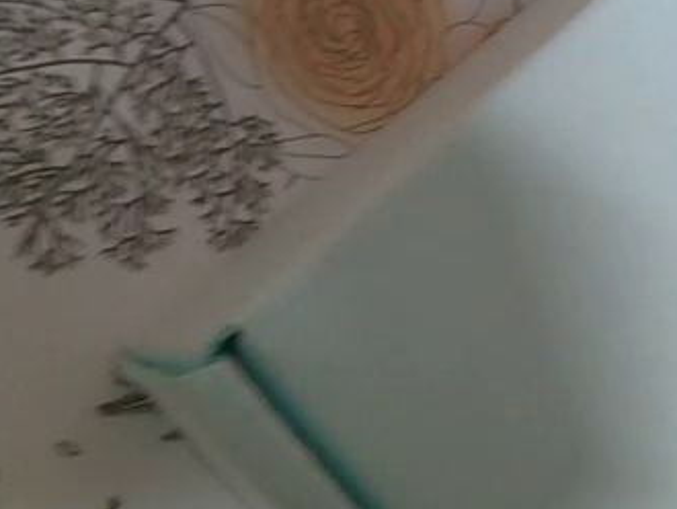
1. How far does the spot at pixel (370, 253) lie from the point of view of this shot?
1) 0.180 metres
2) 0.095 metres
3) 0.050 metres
2)
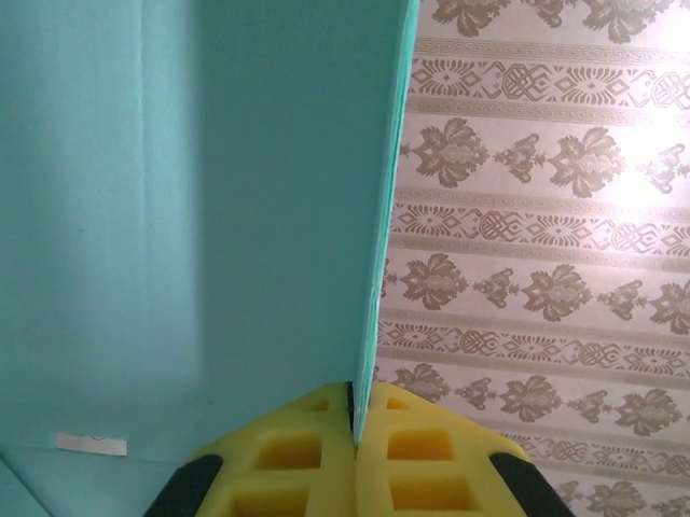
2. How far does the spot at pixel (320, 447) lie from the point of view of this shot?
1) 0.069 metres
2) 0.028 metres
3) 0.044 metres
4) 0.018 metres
1)
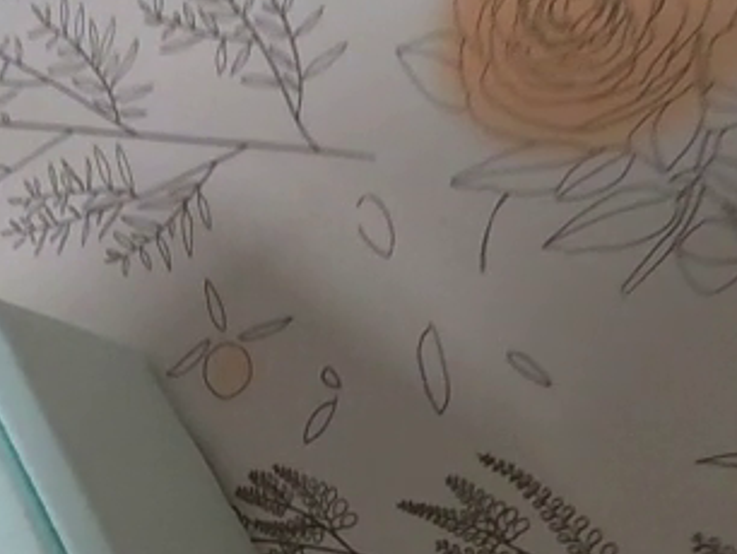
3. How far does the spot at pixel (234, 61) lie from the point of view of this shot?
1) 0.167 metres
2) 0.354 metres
1)
